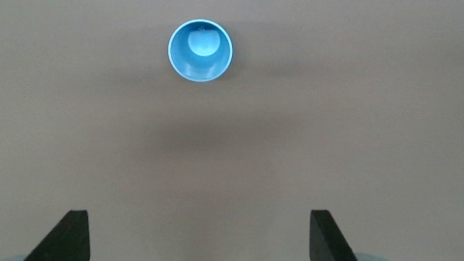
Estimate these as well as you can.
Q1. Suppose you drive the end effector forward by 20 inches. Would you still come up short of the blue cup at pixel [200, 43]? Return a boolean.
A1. False

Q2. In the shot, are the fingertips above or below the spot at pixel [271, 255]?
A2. Above

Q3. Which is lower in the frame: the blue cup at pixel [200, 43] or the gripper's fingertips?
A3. The gripper's fingertips

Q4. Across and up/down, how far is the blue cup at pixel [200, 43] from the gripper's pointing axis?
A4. Left 1.0 inches, then up 3.0 inches

